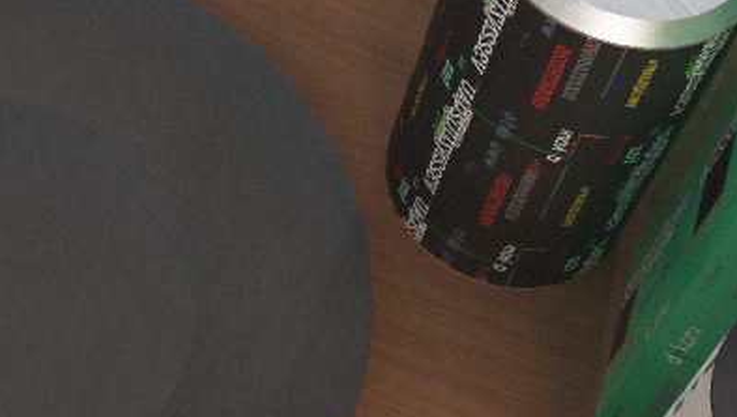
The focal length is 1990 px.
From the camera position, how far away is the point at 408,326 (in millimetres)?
504

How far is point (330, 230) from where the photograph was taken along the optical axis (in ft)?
1.633

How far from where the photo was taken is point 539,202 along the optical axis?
1.540 ft

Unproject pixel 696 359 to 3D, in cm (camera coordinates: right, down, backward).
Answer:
(7.6, 3.5, -45.5)

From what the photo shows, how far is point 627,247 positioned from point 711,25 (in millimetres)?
121

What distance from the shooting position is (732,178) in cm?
42.0

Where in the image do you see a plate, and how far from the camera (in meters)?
(2, 307), 0.483 meters

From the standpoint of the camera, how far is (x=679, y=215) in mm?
472

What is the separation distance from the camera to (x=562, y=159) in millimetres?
452

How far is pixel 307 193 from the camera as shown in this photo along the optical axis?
50.2cm

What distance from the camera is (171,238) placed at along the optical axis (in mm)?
500

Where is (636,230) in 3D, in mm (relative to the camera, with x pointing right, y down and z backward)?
(72, 6, -529)
